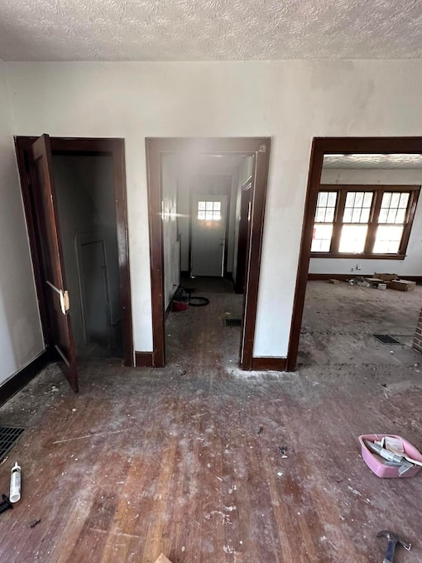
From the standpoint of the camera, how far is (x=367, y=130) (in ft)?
8.04

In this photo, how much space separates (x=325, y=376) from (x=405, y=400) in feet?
2.09

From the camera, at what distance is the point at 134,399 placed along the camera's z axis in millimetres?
2269

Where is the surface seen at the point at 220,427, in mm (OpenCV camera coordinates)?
(64, 1068, 1997)

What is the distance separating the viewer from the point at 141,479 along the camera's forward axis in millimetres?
1528

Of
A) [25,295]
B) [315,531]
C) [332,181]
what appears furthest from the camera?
[332,181]

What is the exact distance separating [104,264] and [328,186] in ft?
19.1

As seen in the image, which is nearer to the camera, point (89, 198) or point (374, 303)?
point (89, 198)

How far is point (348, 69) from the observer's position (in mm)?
2367

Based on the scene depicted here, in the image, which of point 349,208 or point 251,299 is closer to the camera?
point 251,299

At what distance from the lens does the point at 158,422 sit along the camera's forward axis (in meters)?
2.01

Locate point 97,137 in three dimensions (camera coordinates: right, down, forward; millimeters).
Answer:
(-936, -1149, 2398)

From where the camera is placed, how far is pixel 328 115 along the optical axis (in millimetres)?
2432

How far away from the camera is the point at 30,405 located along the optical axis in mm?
2108

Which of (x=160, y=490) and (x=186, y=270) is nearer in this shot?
(x=160, y=490)

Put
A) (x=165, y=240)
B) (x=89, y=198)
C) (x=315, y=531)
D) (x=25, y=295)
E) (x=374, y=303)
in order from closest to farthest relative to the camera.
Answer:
1. (x=315, y=531)
2. (x=25, y=295)
3. (x=89, y=198)
4. (x=165, y=240)
5. (x=374, y=303)

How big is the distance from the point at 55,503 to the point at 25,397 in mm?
1121

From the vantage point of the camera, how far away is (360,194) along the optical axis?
288 inches

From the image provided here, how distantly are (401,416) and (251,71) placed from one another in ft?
9.48

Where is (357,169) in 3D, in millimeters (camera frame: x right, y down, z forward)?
(3342, -2515, 7106)

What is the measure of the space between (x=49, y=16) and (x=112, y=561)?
9.51 ft

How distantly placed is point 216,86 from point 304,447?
2.71 metres

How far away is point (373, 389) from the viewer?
2.60 metres
